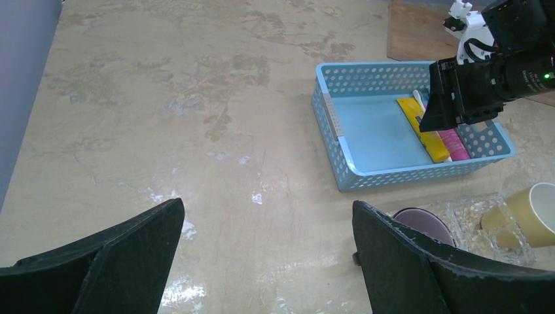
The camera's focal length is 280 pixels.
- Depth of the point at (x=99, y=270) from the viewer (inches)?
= 3.1
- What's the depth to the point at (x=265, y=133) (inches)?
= 19.3
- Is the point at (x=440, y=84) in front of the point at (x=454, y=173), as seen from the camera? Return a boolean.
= true
